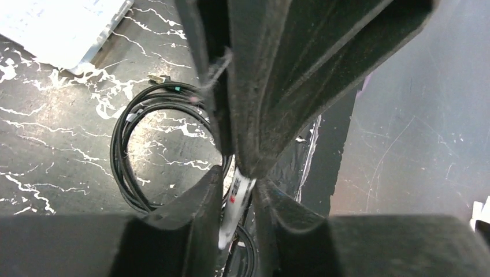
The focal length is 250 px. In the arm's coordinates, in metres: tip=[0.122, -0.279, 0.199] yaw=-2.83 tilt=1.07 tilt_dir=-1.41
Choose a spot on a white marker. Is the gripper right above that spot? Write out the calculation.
White marker: pixel (244, 184)
Going straight down, the gripper lands at: (236, 170)
Error right in the image ≈ -0.008 m (measured in the arm's xy plane; from this camera angle, the point appears right of the landing spot)
Error up in the image ≈ -0.008 m
Image right, in the arm's axes = (cos(yaw), sin(yaw)) = (cos(-2.83), sin(-2.83)) = (-0.952, -0.307)
Image up, in the arm's axes = (-sin(yaw), cos(yaw)) = (0.307, -0.952)
Move = error right · image right + error up · image up = -0.008 · (-0.952, -0.307) + (-0.008) · (0.307, -0.952) = (0.005, 0.010) m
New position = tip + move = (0.122, -0.279) + (0.005, 0.010) = (0.127, -0.269) m
Length of the move = √(0.005² + 0.010²) = 0.011 m
Lined up (within 0.02 m)? 0.011 < 0.02, so yes
